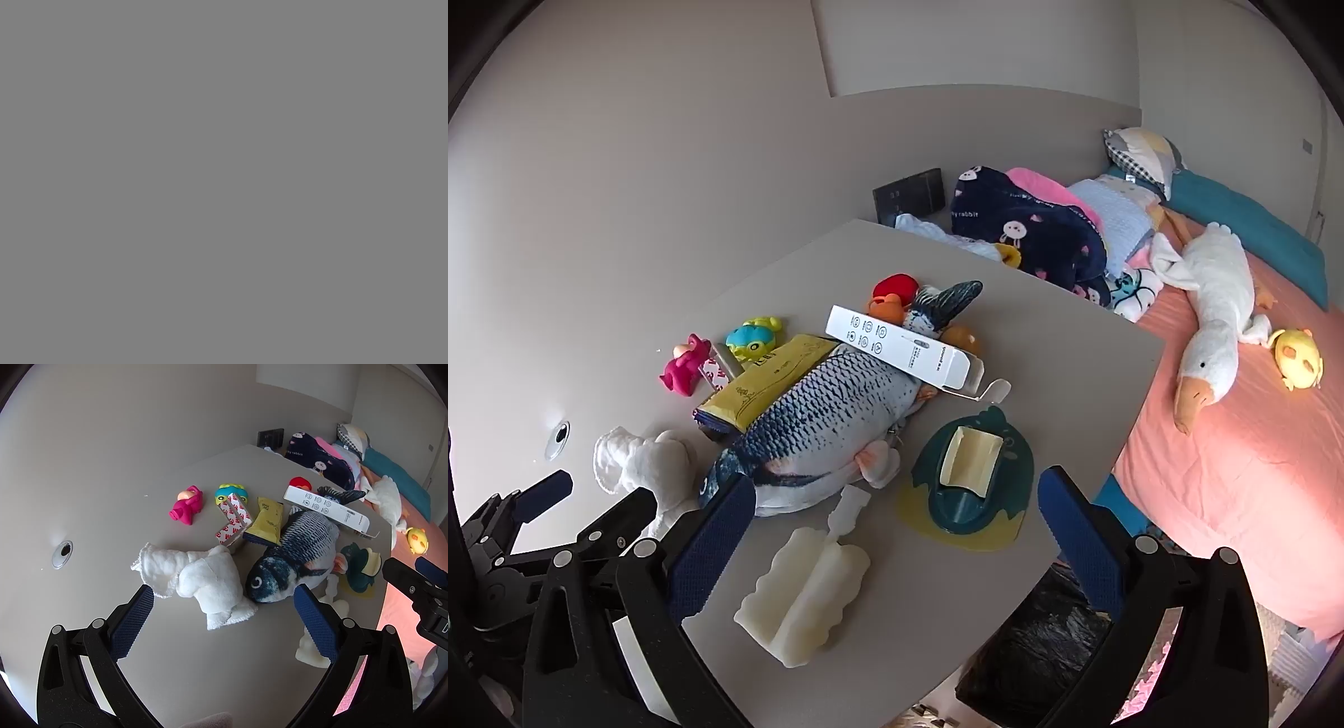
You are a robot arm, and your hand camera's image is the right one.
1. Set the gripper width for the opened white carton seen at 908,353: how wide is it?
26 mm
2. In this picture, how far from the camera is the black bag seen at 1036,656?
563 mm
